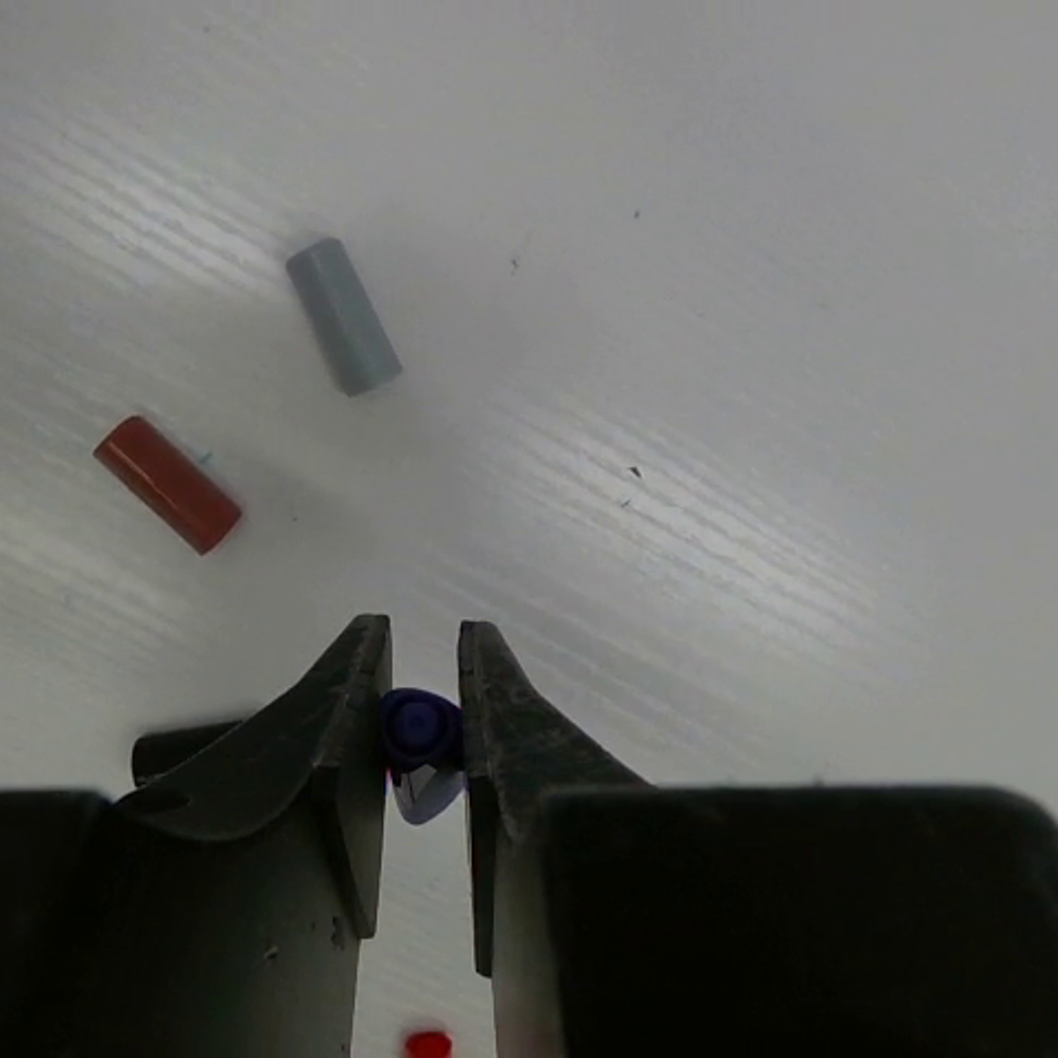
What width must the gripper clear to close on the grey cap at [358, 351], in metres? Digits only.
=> 0.013
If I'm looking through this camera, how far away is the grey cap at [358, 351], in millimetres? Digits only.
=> 173
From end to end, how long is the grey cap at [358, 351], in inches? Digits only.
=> 1.2
